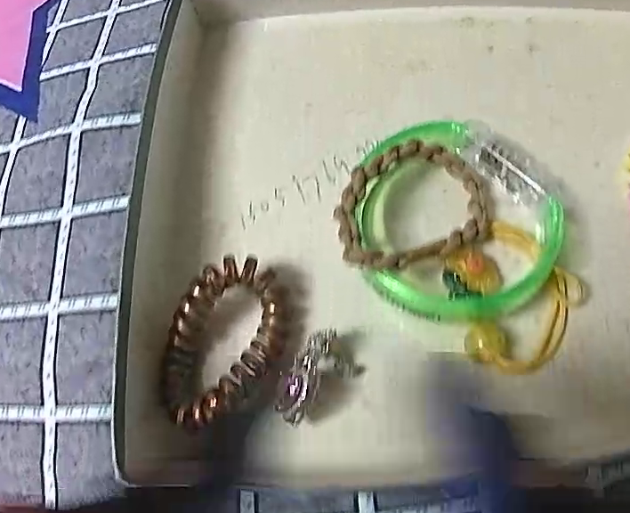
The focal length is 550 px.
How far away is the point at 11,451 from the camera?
0.181m

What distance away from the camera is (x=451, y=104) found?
0.699 feet

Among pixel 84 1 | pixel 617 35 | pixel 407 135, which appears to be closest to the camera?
pixel 407 135

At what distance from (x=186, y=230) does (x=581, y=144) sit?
0.159m

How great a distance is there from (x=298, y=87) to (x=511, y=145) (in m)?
0.091

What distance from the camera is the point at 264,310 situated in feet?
0.593

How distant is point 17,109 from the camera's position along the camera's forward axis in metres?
0.247

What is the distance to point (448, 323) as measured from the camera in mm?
180

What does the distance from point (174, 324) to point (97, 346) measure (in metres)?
0.039

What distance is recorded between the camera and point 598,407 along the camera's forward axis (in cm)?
16.3

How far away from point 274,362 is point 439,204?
0.081 meters

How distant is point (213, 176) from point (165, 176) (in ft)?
0.069

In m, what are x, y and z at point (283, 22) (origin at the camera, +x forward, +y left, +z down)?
(0.241, 0.016, -0.109)

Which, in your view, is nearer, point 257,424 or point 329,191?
point 257,424

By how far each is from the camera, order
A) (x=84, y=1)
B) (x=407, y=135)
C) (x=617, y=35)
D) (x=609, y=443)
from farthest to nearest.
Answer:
1. (x=84, y=1)
2. (x=617, y=35)
3. (x=407, y=135)
4. (x=609, y=443)

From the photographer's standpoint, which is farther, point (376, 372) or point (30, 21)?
point (30, 21)

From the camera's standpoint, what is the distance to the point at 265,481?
169mm

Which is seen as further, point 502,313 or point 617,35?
point 617,35

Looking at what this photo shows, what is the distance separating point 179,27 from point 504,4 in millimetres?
151

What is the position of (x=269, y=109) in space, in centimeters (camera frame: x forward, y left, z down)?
(22.1, 1.9, -6.1)

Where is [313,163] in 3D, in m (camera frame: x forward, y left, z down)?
(0.209, 0.001, -0.036)

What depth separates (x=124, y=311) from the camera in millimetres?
163

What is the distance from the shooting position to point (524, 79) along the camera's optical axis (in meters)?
0.215
